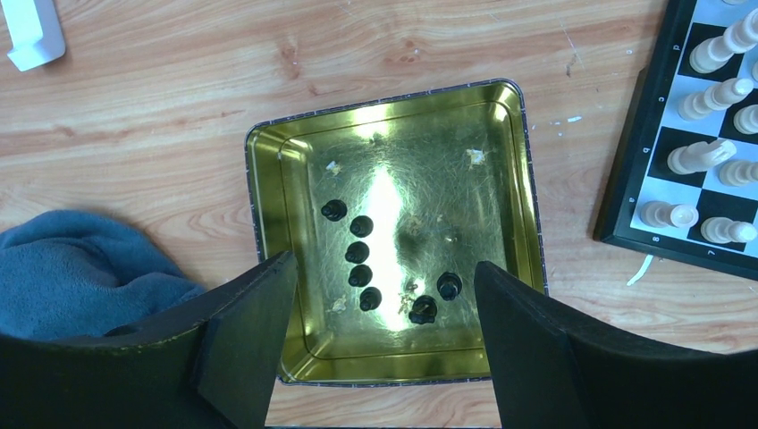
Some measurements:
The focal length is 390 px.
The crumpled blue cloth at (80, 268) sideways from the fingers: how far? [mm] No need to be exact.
Left 213 millimeters.
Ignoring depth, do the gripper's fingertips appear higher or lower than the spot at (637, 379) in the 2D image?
Higher.
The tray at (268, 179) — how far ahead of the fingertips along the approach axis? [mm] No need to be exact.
108 millimeters.
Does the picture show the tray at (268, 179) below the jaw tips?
No.
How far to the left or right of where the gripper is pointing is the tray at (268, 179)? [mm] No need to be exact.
Left 82 millimeters.
